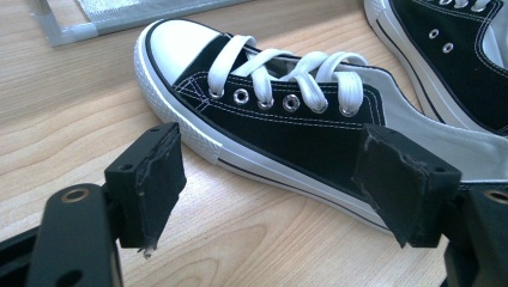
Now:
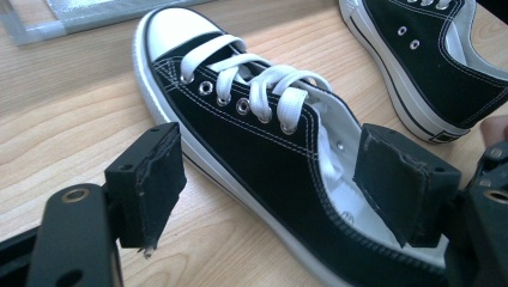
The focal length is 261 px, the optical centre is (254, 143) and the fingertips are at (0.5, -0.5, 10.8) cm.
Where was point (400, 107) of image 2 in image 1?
[430, 110]
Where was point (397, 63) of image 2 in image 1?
[427, 67]
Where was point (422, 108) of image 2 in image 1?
[455, 113]
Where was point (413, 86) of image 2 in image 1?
[446, 91]
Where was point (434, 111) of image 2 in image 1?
[469, 117]
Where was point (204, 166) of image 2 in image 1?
[248, 167]
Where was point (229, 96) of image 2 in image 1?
[271, 98]
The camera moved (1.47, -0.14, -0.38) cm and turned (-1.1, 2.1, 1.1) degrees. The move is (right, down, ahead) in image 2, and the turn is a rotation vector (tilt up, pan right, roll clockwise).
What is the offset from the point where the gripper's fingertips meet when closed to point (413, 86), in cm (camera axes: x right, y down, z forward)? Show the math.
Match in image 1: (446, 91)
Lens distortion: small
Corrected for the turn = (446, 91) rotated by (1.1, -2.1, -1.1) degrees = (431, 84)
Shift in x = 431 - 413 = 18 px
Pixels from centre = 431 - 254 = 177 px
Depth = (focal length × move right - pixels from centre × move ahead) / shift = (261 × 1.47 - 177 × (-0.38)) / 18 = (383.67 - (-67.26)) / 18 = 450.93 / 18 = 25.1 cm
Right of the camera ≈ 15.5 cm
Down from the camera ≈ -5.6 cm
Offset = (right, down, depth) - fingertips = (15.5, -5.6, 25.1) - (0.5, -0.5, 10.8) = (15.0, -5.1, 14.3) cm
Between the fingers? no
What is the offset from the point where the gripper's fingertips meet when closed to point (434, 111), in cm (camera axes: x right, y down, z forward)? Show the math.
Match in image 1: (469, 117)
Lens distortion: small
Corrected for the turn = (469, 117) rotated by (1.1, -2.1, -1.1) degrees = (453, 109)
Shift in x = 453 - 434 = 19 px
Pixels from centre = 453 - 254 = 199 px
Depth = (focal length × move right - pixels from centre × move ahead) / shift = (261 × 1.47 - 199 × (-0.38)) / 19 = (383.67 - (-75.62)) / 19 = 459.29 / 19 = 24.2 cm
Right of the camera ≈ 16.9 cm
Down from the camera ≈ -3.0 cm
Offset = (right, down, depth) - fingertips = (16.9, -3.0, 24.2) - (0.5, -0.5, 10.8) = (16.4, -2.5, 13.4) cm
Between the fingers? no
